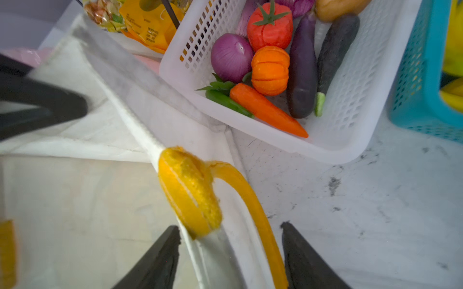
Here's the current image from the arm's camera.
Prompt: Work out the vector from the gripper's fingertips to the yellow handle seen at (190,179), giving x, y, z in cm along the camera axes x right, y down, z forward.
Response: -1.5, -3.5, -2.6

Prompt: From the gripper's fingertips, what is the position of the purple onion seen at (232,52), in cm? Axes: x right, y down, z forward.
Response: 0.7, -17.7, 15.7

